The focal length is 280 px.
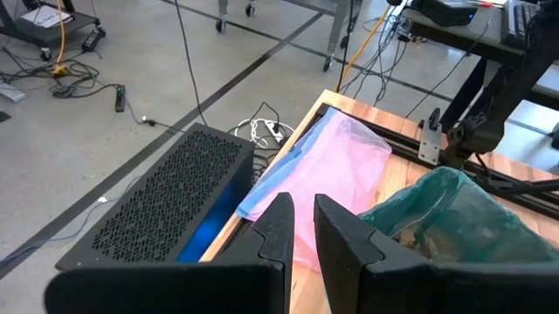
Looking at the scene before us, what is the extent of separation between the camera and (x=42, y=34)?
219.1 cm

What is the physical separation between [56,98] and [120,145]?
0.693m

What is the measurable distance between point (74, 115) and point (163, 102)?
556mm

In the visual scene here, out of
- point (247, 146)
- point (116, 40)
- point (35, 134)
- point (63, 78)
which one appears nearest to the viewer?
point (247, 146)

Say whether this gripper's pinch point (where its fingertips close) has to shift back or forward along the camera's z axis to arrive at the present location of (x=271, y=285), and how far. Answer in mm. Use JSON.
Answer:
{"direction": "back", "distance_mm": 73}

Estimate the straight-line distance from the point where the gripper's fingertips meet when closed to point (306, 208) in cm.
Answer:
46.0

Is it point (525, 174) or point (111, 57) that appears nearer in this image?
point (525, 174)

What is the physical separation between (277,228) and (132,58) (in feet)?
9.054

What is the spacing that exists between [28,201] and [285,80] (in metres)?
1.881

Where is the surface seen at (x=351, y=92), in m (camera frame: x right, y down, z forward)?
(0.601, -0.579, 2.441)

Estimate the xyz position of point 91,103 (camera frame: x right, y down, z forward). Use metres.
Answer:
(-1.314, -0.391, 1.933)

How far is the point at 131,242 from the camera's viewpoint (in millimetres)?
710

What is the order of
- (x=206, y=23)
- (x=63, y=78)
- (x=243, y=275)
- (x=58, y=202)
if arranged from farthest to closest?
(x=206, y=23), (x=63, y=78), (x=58, y=202), (x=243, y=275)

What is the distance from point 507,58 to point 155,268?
111.4cm

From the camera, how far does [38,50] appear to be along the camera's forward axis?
2257mm

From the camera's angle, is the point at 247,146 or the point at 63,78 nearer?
the point at 247,146

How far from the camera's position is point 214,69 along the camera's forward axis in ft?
7.917

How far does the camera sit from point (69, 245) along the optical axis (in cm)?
125.9

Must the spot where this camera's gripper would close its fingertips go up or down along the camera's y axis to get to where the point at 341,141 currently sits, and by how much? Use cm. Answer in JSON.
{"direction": "up", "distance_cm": 6.5}

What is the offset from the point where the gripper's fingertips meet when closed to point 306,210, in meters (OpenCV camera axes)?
(0.038, 0.081, 0.449)

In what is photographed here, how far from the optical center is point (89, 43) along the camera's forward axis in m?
2.361

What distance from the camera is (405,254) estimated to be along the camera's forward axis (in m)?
0.062

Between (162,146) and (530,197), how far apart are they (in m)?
1.716

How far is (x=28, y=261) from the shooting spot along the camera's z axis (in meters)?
1.194

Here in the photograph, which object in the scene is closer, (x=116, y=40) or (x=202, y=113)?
(x=202, y=113)

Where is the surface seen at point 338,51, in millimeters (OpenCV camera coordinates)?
(556, -1073, 2776)

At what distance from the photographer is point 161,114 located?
193.9cm
